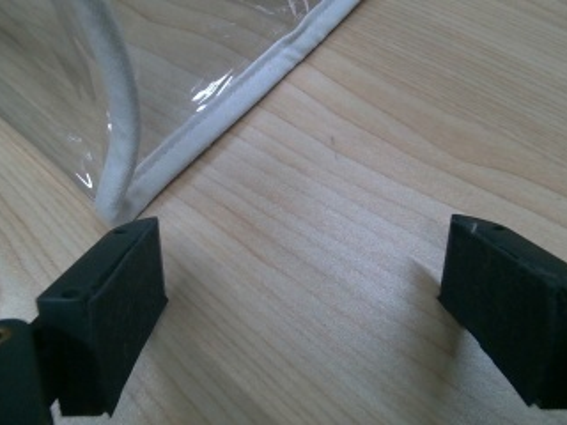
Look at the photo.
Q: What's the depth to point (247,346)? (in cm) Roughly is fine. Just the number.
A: 11
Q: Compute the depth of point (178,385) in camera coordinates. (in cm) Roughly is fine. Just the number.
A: 10
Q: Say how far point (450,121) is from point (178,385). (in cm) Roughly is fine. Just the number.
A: 13
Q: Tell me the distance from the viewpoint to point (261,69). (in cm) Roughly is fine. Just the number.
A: 15
